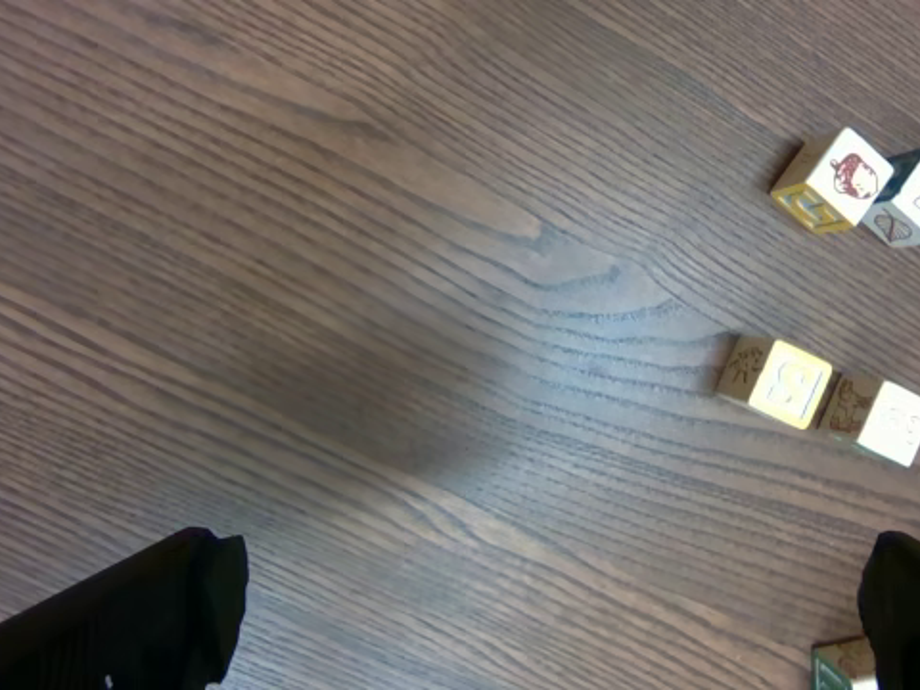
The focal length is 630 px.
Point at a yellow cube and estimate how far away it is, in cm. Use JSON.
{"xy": [777, 380], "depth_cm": 26.1}
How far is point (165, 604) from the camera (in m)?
0.079
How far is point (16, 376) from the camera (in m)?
0.238
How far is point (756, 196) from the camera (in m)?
0.287
